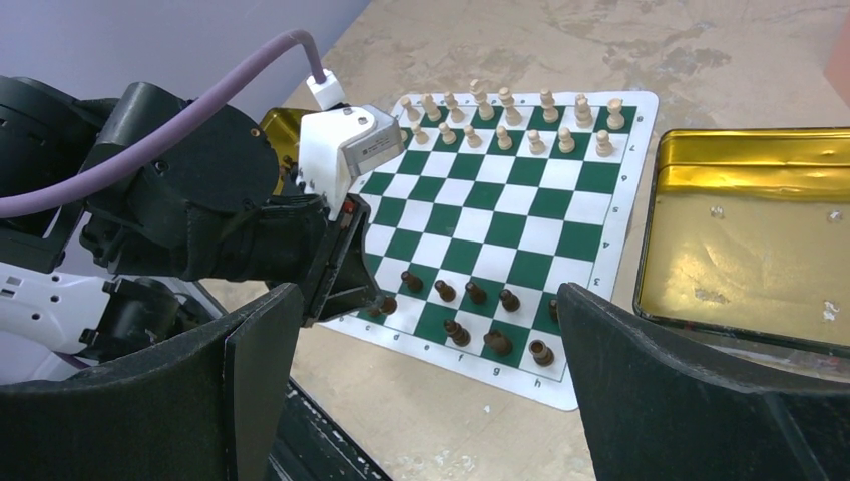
Query: From the tips of the fingers, how far is it to the shiny gold metal tin at (745,273)? Round it. Reply in plain English.
Result: approx 31 cm
Query: Estimate the camera's range to the board at (505,219). Round it. Reply in plain English.
Result: Approximately 45 cm.
Query: I need to line up with the board at (505,219). How far sideways? Round it. Reply in plain English.
Result: Roughly 8 cm to the right for the board at (505,219).
